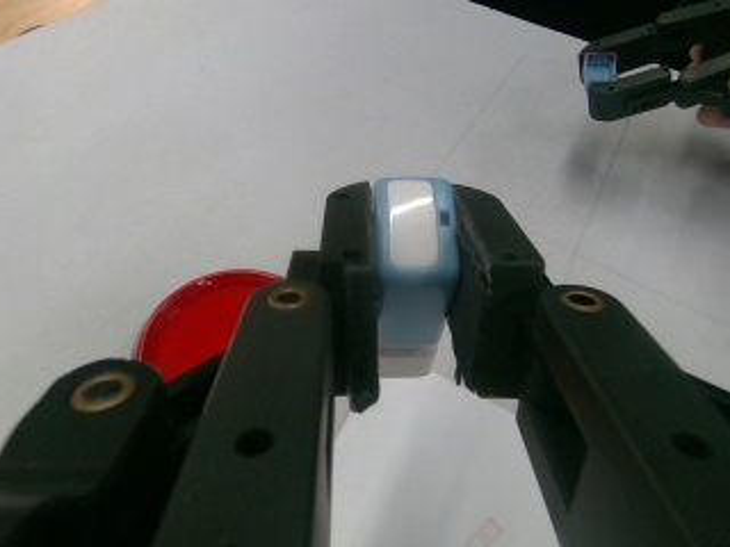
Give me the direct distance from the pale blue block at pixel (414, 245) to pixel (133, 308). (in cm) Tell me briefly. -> The Euclidean distance from the pale blue block at pixel (414, 245) to pixel (133, 308) measures 16.6 cm.
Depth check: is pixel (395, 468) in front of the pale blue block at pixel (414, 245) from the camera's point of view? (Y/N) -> N.
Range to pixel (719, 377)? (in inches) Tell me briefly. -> Measured from the camera, pixel (719, 377) is 9.0 in away.
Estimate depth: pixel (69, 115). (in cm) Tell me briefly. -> Pixel (69, 115) appears at a camera distance of 29.1 cm.
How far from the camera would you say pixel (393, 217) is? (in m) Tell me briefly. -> The estimated depth of pixel (393, 217) from the camera is 0.102 m.
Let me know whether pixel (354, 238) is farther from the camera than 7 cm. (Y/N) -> Y.
